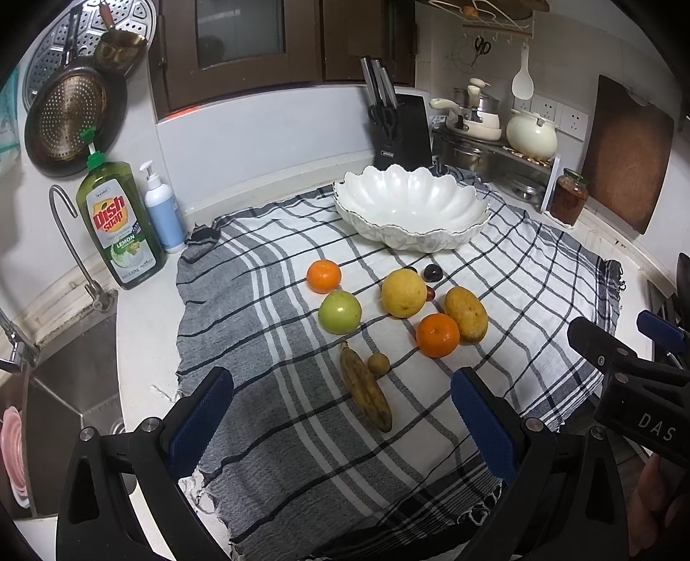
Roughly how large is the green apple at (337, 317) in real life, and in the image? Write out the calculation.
Real size ≈ 4.7 cm
Edge pixels: (330, 332), (350, 293)
Apparent size = √((350 − 330)² + (332 − 293)²) = 44 px
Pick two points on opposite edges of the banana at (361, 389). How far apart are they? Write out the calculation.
Real size ≈ 2.6 cm
Edge pixels: (352, 395), (376, 381)
Apparent size = √((376 − 352)² + (395 − 381)²) = 28 px
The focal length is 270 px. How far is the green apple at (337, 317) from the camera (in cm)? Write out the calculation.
Depth = focal length × real size / apparent size = 270 × 4.7 / 44 = 28.8 cm
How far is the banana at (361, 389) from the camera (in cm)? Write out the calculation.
Depth = focal length × real size / apparent size = 270 × 2.6 / 28 = 25.1 cm
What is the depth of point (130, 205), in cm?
31.0
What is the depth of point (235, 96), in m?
0.42
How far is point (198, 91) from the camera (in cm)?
36.7
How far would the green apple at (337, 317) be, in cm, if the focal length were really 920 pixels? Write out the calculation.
Depth = focal length × real size / apparent size = 920 × 4.7 / 44 = 98.3 cm
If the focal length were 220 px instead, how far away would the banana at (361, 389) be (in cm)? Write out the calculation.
Depth = focal length × real size / apparent size = 220 × 2.6 / 28 = 20.4 cm
